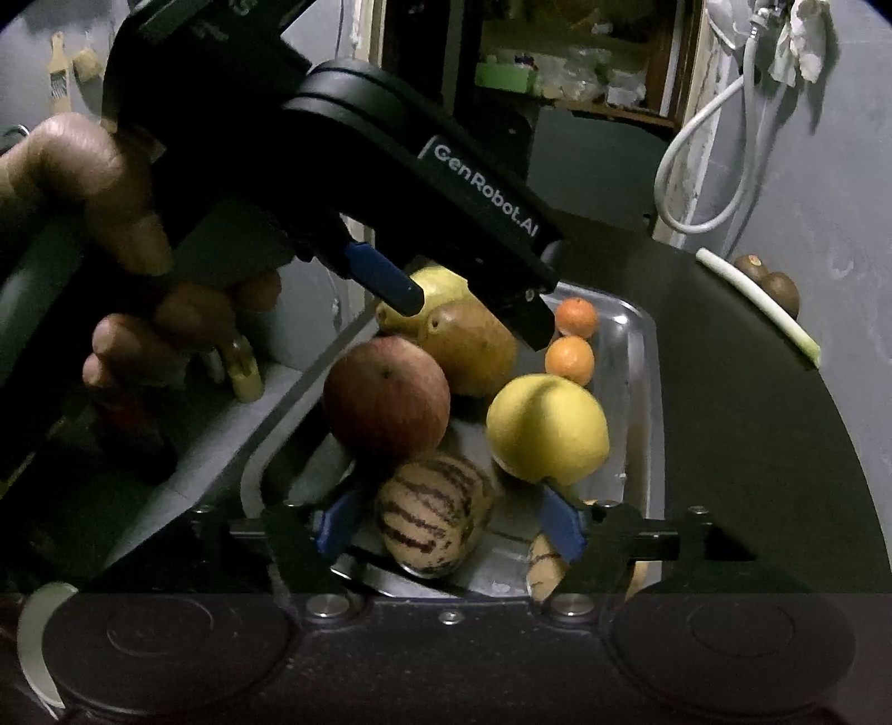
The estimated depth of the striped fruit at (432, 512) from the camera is 14.9 cm.
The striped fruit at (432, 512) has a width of 4.3 cm.
